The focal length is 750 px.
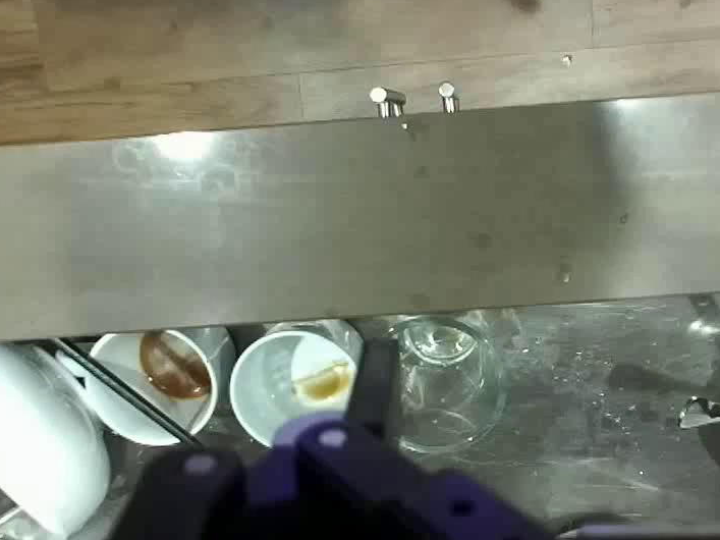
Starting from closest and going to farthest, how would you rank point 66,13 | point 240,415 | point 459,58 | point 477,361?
point 240,415, point 477,361, point 459,58, point 66,13

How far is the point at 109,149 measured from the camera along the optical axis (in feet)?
1.212

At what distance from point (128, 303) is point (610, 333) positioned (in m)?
0.336

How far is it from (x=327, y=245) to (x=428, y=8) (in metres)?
0.950

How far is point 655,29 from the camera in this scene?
1.147 m

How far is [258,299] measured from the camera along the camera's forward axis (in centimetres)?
37.2

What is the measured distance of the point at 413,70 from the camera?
4.063ft

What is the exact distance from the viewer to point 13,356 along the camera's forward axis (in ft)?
1.655

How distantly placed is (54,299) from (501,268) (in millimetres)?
217

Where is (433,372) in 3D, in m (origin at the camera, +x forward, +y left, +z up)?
(0.566, -0.056, -0.078)

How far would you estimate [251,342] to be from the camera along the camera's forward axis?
540mm

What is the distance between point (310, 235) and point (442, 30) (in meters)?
0.942

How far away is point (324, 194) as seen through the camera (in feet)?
1.170

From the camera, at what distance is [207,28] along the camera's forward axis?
1.288m

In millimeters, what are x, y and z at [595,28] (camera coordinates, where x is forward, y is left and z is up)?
(1163, -374, 385)

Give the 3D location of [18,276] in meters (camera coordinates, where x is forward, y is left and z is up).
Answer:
(0.388, 0.162, -0.004)

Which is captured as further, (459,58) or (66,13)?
(66,13)

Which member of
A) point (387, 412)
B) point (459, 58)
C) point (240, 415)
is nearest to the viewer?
point (387, 412)

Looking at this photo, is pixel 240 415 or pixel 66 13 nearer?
pixel 240 415

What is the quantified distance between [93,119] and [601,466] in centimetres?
108.8

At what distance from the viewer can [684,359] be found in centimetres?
53.0

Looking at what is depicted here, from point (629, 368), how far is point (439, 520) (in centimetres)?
49.3

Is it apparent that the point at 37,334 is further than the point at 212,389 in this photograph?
No
